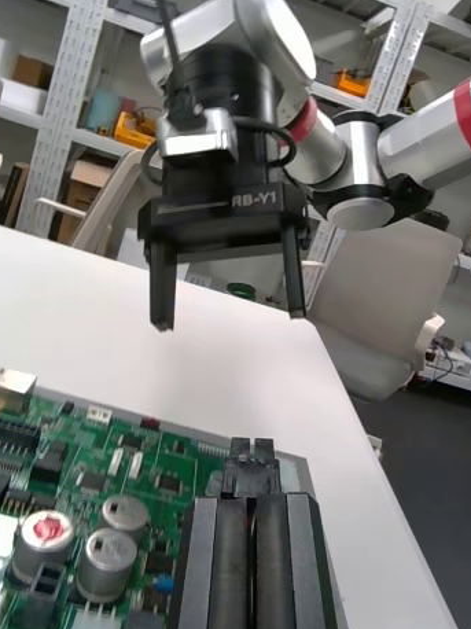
<question>which one is more distant the surface at column 24, row 151 or the surface at column 52, row 387</question>
<answer>the surface at column 24, row 151</answer>
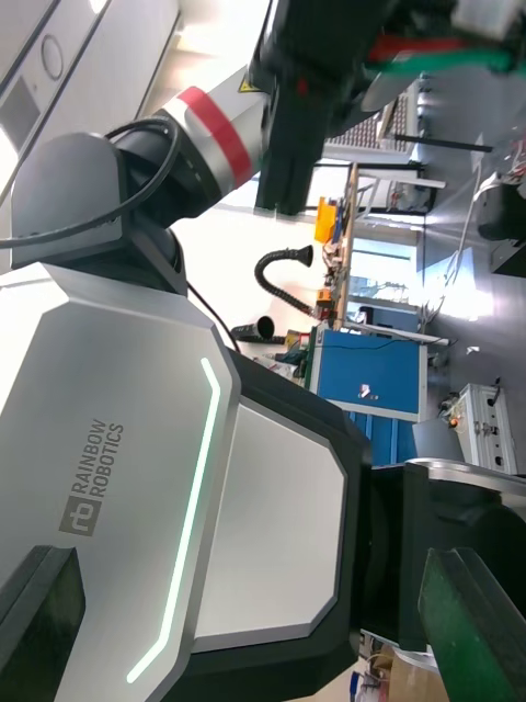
<question>which one is more distant the surface at column 496, row 675 or the surface at column 246, row 513</question>
<answer>the surface at column 246, row 513</answer>
